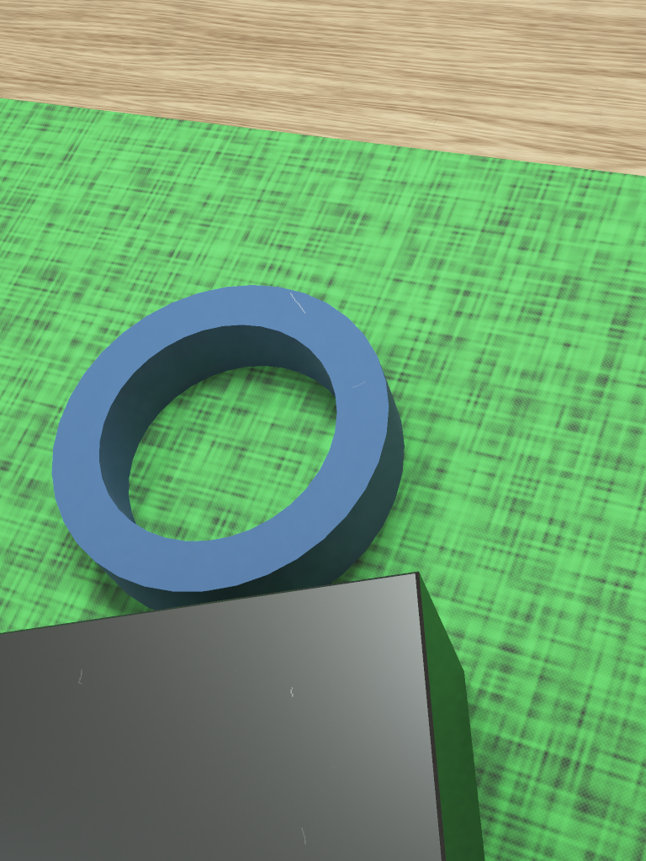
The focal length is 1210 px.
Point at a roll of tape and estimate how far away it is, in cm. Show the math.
Position in the image: (193, 357)
Endpoints: (52, 468), (399, 417)
Apparent span = sqrt((399 - 52)^2 + (468 - 417)^2) = 351 px
True span: about 10.9 cm
Distance from the camera = focal length * true span / apparent span = 1210 * 10.9 / 351 = 37.6 cm
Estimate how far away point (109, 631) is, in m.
0.288
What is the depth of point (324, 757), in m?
0.259
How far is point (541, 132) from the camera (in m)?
1.255
